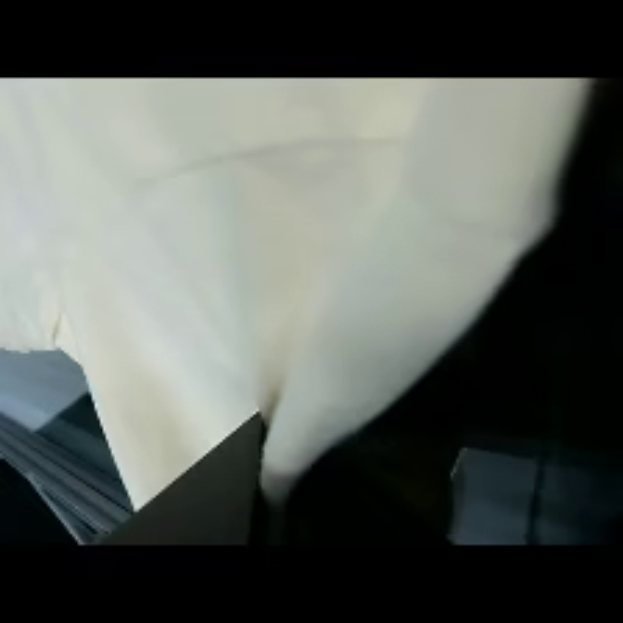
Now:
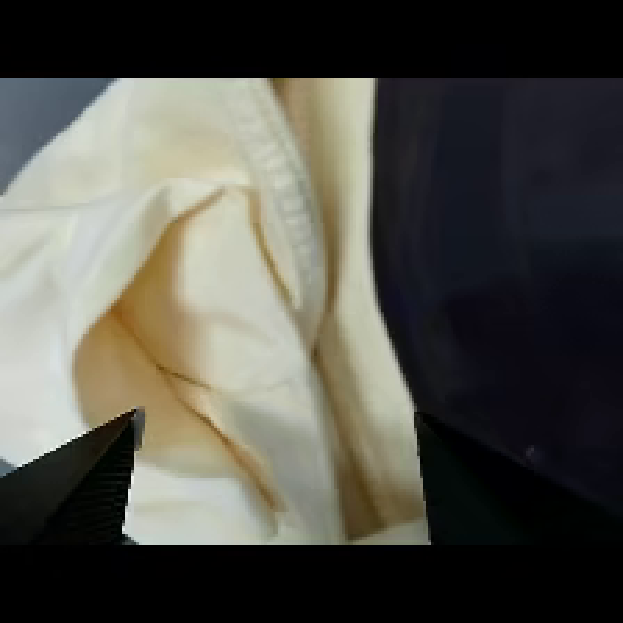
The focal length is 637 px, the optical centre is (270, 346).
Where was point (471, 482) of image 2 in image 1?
on the gripper
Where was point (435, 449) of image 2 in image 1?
on the gripper
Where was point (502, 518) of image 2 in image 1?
on the gripper
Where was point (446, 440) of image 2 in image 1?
on the gripper
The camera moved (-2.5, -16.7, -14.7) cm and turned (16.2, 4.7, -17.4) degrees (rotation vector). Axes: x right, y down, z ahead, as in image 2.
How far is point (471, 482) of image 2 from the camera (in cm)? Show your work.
Match in image 1: it moves with the camera, so can't triangulate
Estimated depth ~ 12.2 cm
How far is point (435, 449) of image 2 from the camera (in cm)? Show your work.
Match in image 1: it moves with the camera, so can't triangulate
Estimated depth ~ 14.3 cm
